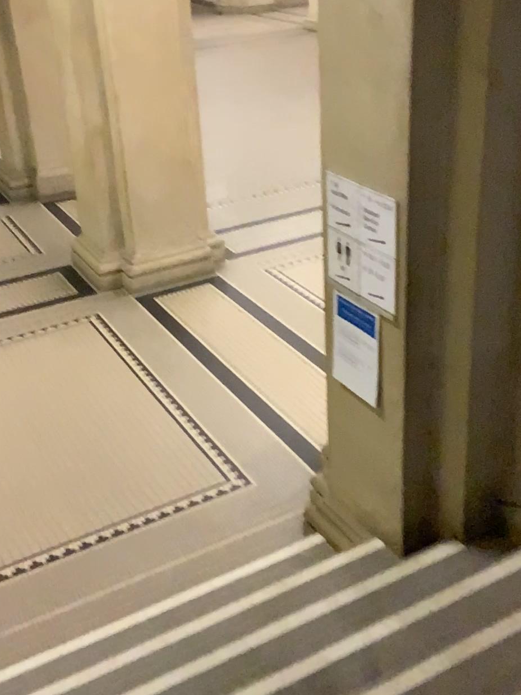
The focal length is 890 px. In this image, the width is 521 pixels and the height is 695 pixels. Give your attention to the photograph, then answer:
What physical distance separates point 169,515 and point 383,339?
1.74m

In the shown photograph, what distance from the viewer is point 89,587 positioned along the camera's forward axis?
4054 millimetres

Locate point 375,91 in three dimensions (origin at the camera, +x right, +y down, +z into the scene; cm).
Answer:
(38, -85, 289)

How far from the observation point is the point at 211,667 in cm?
300

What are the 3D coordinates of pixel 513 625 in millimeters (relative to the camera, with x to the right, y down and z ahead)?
(751, 820, 2680)

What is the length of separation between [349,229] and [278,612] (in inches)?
56.3

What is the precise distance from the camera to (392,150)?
2892 millimetres

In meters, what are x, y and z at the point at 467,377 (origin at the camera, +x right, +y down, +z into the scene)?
(0.73, 0.10, 3.14)

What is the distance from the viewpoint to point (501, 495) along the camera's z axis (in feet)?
11.2

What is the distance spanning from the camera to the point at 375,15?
2.77 meters

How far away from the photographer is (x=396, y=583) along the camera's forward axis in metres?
3.34

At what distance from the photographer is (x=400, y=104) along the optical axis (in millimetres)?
2783

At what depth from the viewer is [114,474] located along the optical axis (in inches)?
188

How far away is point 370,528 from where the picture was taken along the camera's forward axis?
3750 mm
